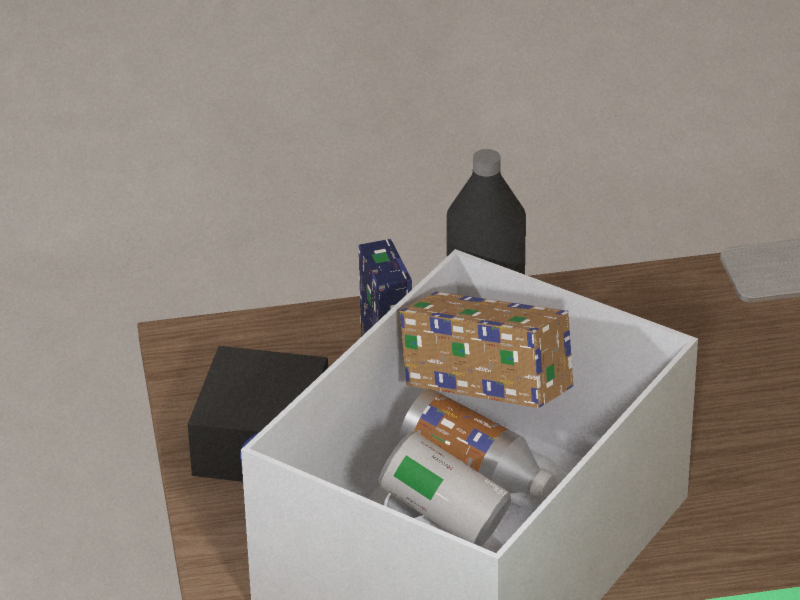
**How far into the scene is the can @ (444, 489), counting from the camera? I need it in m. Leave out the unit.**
2.64

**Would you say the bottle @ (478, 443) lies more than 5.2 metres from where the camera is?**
No.

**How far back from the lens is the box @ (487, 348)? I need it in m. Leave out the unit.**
2.74

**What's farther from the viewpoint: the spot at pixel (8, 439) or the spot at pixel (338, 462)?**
spot at pixel (8, 439)

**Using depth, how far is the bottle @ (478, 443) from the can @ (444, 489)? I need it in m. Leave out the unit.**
0.12

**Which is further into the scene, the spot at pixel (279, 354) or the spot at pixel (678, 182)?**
spot at pixel (678, 182)

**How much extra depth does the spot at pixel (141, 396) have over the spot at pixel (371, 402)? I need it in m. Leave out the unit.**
1.20

